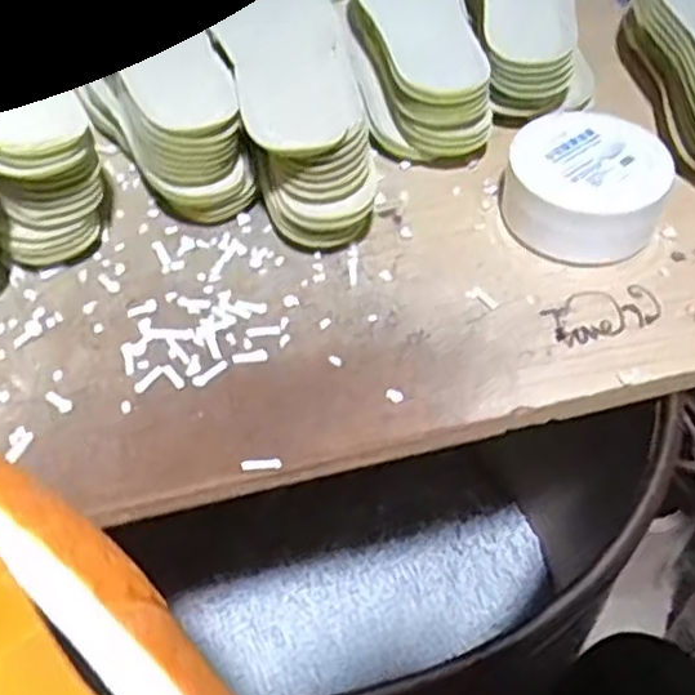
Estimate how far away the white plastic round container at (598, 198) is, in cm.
55.2
